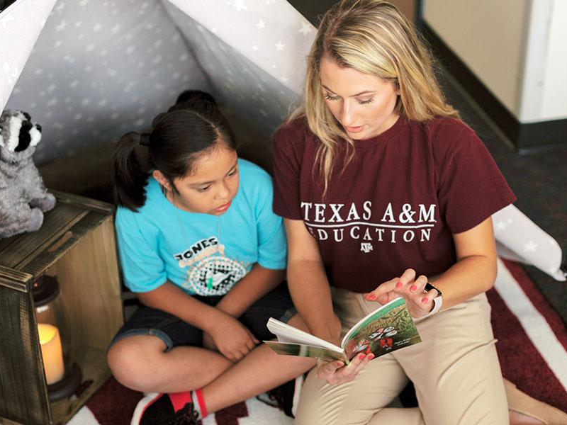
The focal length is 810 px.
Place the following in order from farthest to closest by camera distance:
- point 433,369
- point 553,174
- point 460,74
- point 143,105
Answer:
point 460,74 > point 553,174 > point 143,105 > point 433,369

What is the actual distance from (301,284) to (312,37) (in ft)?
1.43

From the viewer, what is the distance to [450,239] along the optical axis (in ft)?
4.63

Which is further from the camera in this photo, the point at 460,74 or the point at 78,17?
the point at 460,74

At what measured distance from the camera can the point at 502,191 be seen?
4.33ft

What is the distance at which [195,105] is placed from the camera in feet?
4.57

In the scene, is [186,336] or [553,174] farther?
[553,174]

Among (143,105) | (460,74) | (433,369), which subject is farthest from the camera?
(460,74)

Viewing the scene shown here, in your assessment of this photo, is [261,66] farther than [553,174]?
No

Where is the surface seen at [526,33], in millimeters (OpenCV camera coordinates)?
(625, -460, 2084)

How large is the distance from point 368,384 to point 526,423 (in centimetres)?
29

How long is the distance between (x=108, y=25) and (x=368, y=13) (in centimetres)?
54

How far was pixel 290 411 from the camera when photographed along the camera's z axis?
152 centimetres

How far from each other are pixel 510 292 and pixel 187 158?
842 mm

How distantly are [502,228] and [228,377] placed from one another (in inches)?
23.4

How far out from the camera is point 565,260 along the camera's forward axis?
1.59m

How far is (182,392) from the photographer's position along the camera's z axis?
152cm

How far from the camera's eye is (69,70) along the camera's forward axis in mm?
1565

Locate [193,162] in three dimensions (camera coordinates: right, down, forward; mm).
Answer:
(-149, -82, 1346)

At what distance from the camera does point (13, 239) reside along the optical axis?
1.43m

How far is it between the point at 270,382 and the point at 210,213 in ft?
1.10

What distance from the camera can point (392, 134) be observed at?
4.38 ft

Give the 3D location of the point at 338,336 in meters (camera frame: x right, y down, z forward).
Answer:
(0.10, 0.22, 1.43)
